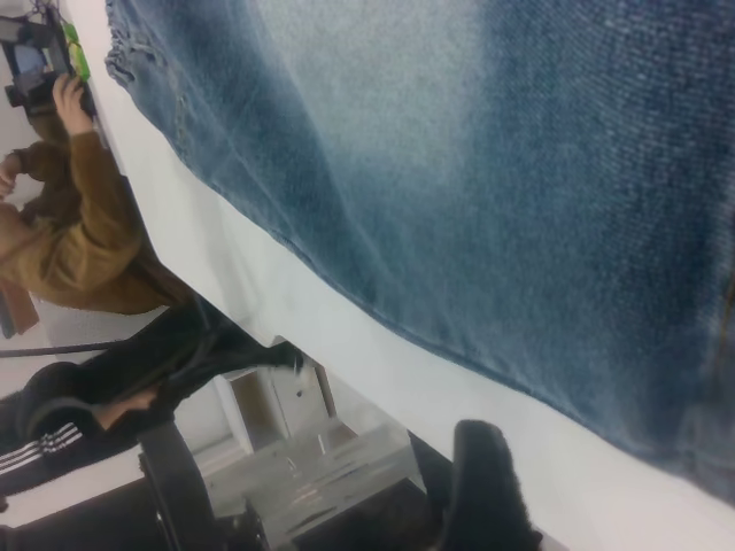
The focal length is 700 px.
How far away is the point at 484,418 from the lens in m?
0.247

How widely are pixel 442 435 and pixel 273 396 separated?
3.348 m

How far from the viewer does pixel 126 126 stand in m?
0.699

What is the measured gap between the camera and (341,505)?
1315mm

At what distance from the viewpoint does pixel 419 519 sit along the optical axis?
1335mm

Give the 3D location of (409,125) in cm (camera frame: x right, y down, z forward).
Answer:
(1.3, -4.4, 19.7)

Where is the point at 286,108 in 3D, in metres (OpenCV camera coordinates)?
(-0.030, -0.068, 0.275)

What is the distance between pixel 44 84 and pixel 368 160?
262.9cm

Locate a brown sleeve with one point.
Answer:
[69,230]

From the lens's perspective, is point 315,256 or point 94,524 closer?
point 315,256

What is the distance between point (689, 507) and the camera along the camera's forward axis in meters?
0.175

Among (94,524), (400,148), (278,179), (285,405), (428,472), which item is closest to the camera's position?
(400,148)

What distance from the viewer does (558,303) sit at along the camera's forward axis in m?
0.163

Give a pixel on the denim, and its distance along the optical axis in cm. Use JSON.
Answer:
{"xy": [482, 172], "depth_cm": 17.4}

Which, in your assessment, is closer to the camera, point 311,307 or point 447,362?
point 447,362

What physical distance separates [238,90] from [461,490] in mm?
237

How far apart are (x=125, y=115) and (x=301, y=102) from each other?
1.571ft

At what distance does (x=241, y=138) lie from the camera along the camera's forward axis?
0.301 m

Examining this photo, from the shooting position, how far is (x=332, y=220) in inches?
10.63
